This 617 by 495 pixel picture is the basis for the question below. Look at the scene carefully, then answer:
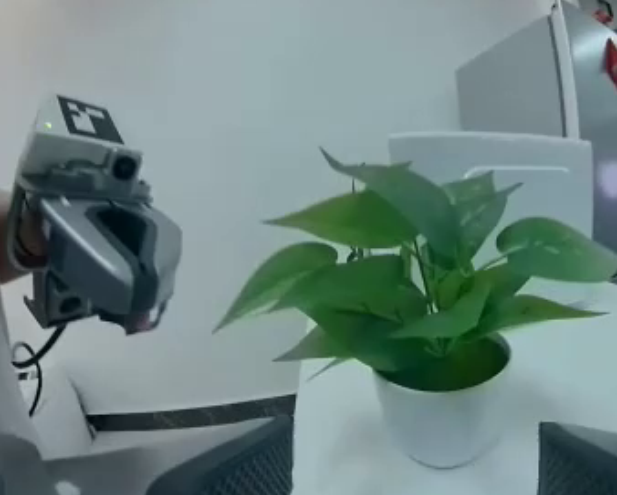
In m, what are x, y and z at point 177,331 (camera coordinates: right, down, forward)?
(-0.627, 0.366, 1.304)

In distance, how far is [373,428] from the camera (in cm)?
20.4

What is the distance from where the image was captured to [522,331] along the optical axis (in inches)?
10.55

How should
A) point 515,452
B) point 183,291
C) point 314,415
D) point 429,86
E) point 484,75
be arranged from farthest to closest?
point 183,291 → point 429,86 → point 484,75 → point 314,415 → point 515,452

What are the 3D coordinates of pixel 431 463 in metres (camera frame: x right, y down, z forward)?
(0.075, 0.150, 0.143)

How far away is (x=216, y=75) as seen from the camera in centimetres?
115.4

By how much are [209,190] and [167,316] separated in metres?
0.597

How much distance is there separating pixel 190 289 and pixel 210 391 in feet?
1.720

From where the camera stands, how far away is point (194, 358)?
4.327 feet

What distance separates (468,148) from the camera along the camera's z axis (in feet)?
0.876

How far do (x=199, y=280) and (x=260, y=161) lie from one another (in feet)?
1.818

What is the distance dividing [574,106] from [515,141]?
0.540 meters

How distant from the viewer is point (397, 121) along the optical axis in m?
1.093

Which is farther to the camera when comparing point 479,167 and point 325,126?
point 325,126

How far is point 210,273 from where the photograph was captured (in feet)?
4.088

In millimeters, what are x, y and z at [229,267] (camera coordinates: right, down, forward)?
(-337, 80, 1233)

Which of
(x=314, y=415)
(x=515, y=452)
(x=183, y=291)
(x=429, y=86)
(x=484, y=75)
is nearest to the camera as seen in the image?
(x=515, y=452)

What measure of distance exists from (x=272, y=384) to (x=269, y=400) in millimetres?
101

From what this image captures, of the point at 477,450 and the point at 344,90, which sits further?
the point at 344,90

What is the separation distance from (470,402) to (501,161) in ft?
0.895

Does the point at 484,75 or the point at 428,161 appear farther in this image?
the point at 484,75

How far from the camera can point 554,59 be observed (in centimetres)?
50.7

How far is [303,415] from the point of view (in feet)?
0.822
